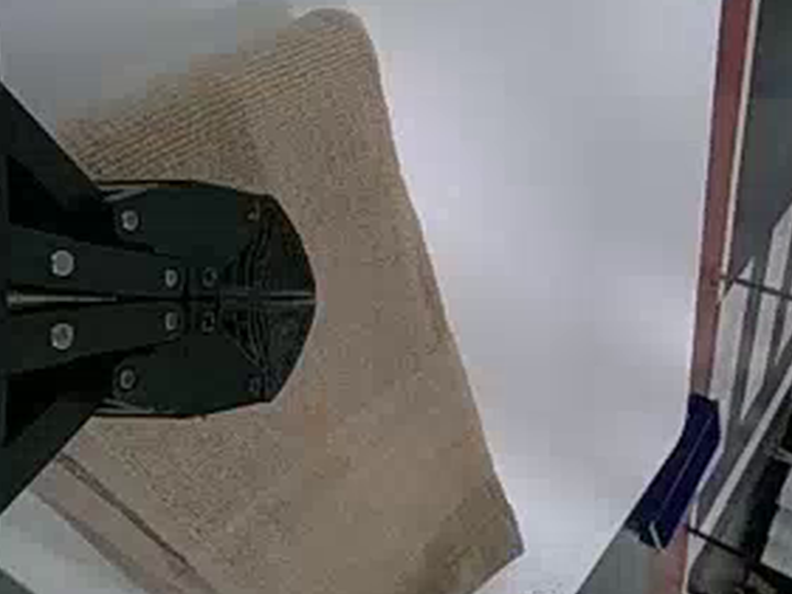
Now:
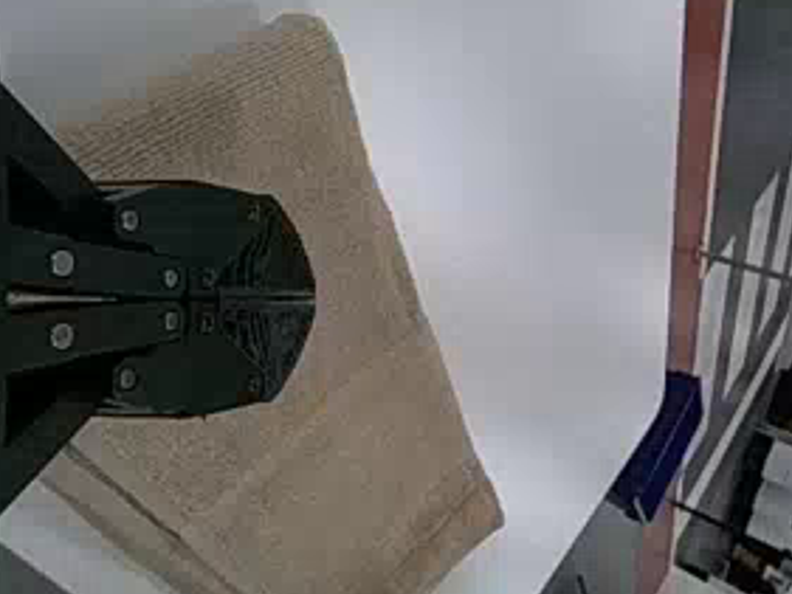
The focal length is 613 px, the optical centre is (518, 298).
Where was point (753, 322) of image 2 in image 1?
[772, 345]
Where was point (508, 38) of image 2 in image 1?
[543, 44]
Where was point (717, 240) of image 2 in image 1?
[736, 262]
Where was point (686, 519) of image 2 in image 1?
[700, 545]
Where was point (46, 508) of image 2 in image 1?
[46, 524]
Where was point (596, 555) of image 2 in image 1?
[608, 583]
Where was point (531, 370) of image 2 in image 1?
[555, 390]
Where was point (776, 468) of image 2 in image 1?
out of view
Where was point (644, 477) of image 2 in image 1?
[660, 501]
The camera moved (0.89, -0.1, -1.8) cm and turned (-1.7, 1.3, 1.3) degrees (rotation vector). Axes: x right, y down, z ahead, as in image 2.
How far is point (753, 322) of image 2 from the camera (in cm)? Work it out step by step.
Match in image 1: (772, 345)
Lens distortion: small
Corrected for the turn = (772, 345) rotated by (1.7, -1.3, -1.3) degrees = (756, 321)
Shift in x = 756 - 753 = 3 px, too small to triangulate
Estimated depth: about 561.5 cm
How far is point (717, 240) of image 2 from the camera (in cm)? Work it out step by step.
Match in image 1: (736, 262)
Lens distortion: small
Corrected for the turn = (736, 262) rotated by (1.7, -1.3, -1.3) degrees = (720, 239)
Shift in x = 720 - 717 = 3 px, too small to triangulate
Estimated depth: about 389.0 cm
